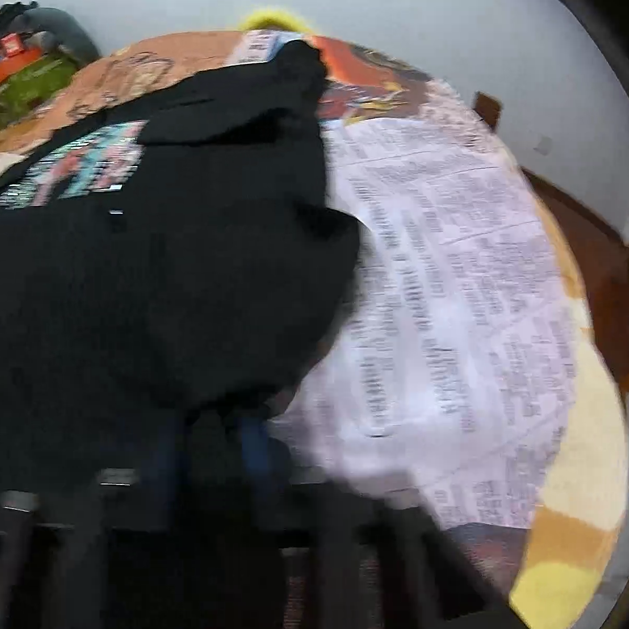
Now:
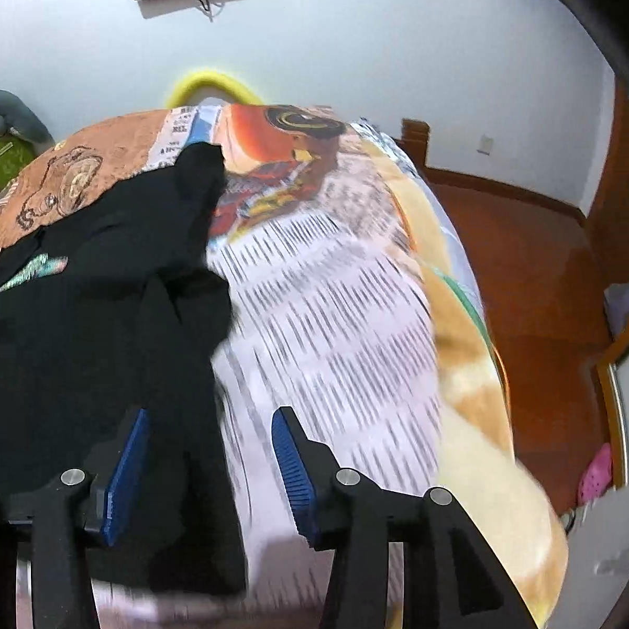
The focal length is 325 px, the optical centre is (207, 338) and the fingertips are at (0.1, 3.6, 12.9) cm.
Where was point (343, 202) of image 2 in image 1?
[447, 125]
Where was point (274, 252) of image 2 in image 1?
[394, 143]
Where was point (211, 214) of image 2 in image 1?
[317, 102]
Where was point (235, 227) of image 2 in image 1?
[348, 115]
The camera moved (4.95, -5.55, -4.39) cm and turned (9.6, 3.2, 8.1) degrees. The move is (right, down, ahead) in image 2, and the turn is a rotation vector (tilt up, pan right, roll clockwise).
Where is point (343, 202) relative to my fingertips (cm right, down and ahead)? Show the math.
In image 1: (447, 125)
Lens distortion: too large to triangulate
Depth ~ 26.5 cm
Right of the camera ~ 12.7 cm
Down from the camera ~ -12.6 cm
From the fingertips = (right, down, depth) - fingertips = (12.7, -12.6, 26.5) - (0.1, 3.6, 12.9) = (12.6, -16.2, 13.6) cm
Between the fingers? no
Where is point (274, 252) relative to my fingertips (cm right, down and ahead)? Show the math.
In image 1: (394, 143)
Lens distortion: too large to triangulate
Depth ~ 23.6 cm
Right of the camera ~ 5.1 cm
Down from the camera ~ -6.5 cm
From the fingertips = (right, down, depth) - fingertips = (5.1, -6.5, 23.6) - (0.1, 3.6, 12.9) = (5.0, -10.1, 10.7) cm
Between the fingers? no
